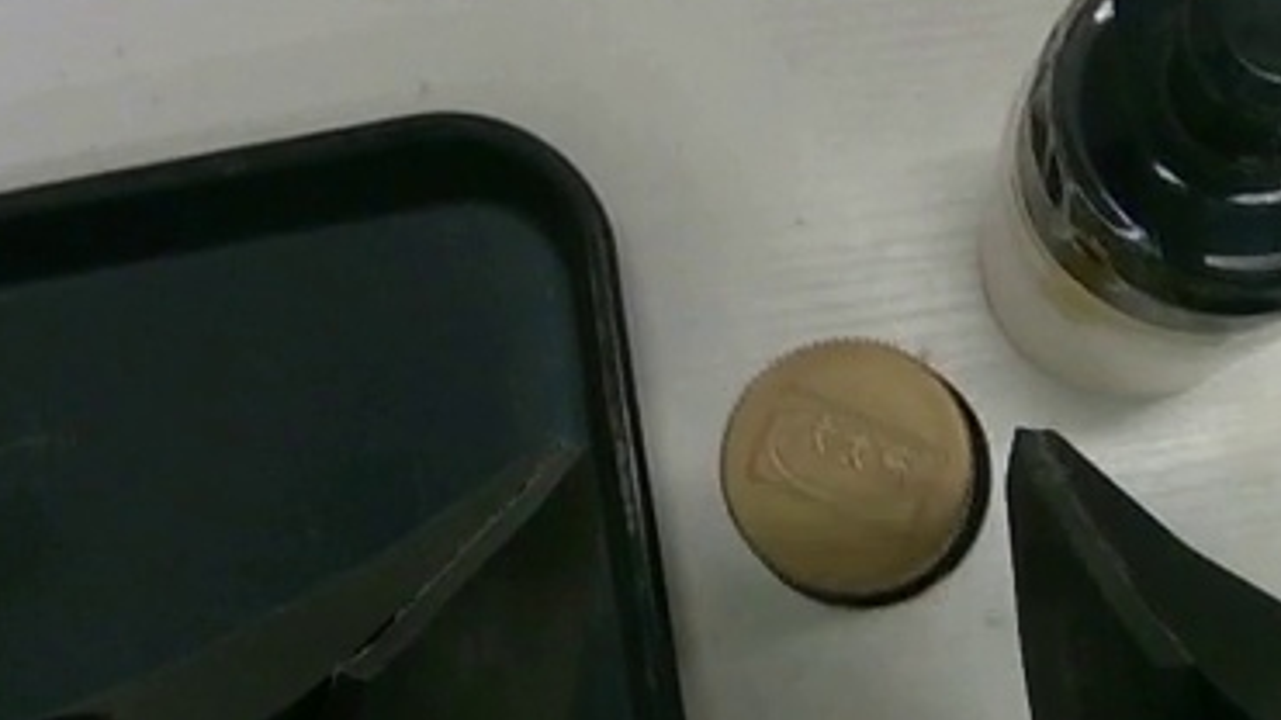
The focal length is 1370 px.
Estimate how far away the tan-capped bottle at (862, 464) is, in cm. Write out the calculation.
Actual size: about 2.6 cm
Opposite edges: (764, 563), (945, 382)
Size in the image = sqrt((945 - 764)^2 + (563 - 382)^2) = 256 px
Distance from the camera = focal length * actual size / size in the image = 1370 * 2.6 / 256 = 13.9 cm
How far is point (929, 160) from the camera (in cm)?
30.9
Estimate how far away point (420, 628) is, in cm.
9.3
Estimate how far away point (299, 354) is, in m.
0.307
